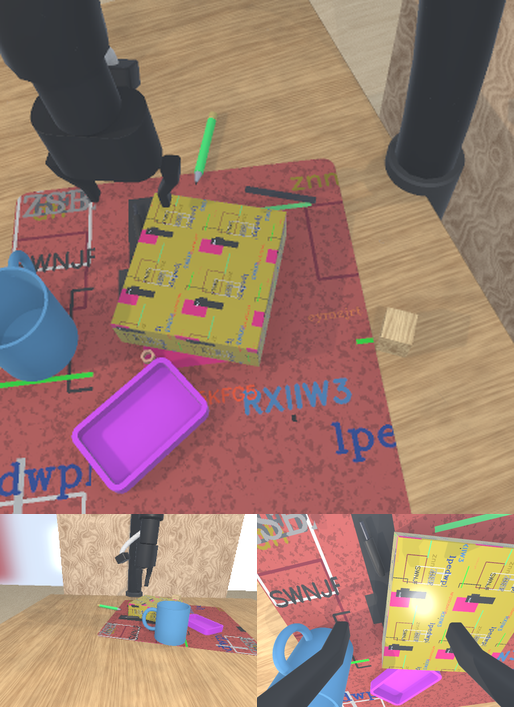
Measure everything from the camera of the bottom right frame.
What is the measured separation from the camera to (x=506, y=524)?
166 mm

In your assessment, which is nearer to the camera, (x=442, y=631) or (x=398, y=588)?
(x=398, y=588)

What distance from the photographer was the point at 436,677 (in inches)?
10.70

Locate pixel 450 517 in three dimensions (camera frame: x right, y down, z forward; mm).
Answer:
(67, -96, 162)

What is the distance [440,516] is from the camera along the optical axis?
161mm

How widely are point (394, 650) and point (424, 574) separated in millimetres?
97

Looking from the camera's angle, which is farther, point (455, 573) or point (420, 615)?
point (420, 615)

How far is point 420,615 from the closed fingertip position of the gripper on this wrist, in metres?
0.070

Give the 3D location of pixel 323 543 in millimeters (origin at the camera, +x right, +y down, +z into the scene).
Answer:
(-68, -74, 171)

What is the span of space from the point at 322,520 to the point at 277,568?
0.079m

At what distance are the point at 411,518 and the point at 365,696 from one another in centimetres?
32.1

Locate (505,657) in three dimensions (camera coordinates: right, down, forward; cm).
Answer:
(20.7, 8.0, 26.9)

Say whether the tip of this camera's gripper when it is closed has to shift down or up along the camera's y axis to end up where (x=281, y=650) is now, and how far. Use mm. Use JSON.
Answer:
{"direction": "down", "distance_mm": 27}

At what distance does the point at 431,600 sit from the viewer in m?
0.156

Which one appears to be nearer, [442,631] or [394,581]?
[394,581]

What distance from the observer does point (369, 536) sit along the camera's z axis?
6.65 inches

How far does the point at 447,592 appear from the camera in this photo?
0.497 ft

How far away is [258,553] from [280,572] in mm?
28

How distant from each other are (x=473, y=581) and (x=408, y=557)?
0.218ft

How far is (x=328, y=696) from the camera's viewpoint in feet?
0.518

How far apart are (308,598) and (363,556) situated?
93mm

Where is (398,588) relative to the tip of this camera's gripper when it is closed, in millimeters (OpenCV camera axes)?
(4, -34, 48)

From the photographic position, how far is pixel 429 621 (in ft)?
0.553

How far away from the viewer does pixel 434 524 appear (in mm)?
165
